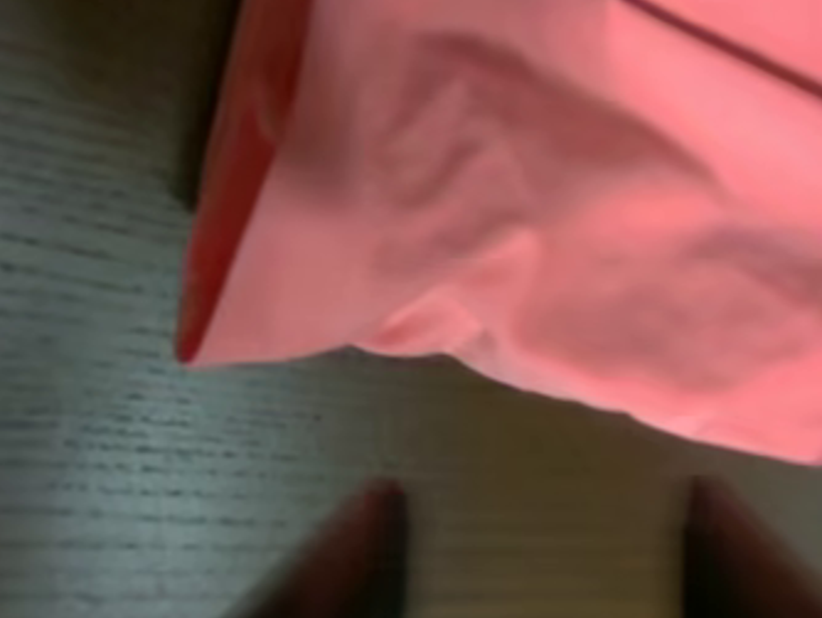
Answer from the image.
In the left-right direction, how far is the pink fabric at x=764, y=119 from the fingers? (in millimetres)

right 61

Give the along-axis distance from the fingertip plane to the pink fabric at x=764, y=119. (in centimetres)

12.6

